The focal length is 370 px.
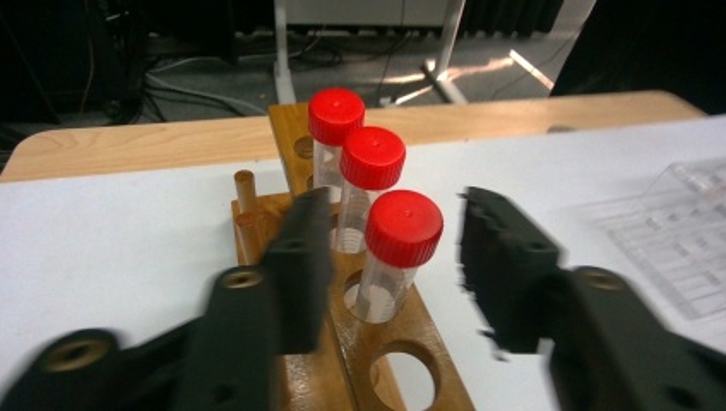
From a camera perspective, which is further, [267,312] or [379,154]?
[379,154]

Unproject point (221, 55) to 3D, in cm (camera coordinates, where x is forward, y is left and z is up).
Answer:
(146.9, 56.1, 59.9)

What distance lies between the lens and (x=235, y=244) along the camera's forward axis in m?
0.252

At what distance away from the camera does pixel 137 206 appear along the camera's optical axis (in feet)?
0.870

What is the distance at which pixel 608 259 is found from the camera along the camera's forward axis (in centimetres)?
27.7

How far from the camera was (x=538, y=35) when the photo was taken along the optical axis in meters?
2.360

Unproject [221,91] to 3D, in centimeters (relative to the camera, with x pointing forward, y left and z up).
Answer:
(154.4, 58.9, 47.9)

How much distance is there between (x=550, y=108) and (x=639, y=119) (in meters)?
0.120

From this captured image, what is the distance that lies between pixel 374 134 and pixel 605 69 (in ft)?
5.022

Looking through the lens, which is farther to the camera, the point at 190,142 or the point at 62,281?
the point at 190,142

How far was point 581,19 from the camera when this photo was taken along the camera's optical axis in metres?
2.414

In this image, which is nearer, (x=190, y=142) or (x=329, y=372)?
(x=329, y=372)

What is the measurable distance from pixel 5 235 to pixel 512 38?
256.2cm

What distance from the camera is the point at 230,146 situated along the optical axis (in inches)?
13.94

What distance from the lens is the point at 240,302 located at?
0.065 meters

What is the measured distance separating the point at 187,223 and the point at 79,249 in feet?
0.213

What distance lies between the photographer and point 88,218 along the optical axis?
0.253 meters

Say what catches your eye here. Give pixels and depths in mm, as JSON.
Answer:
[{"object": "wooden rack", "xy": [343, 360], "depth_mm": 120}]
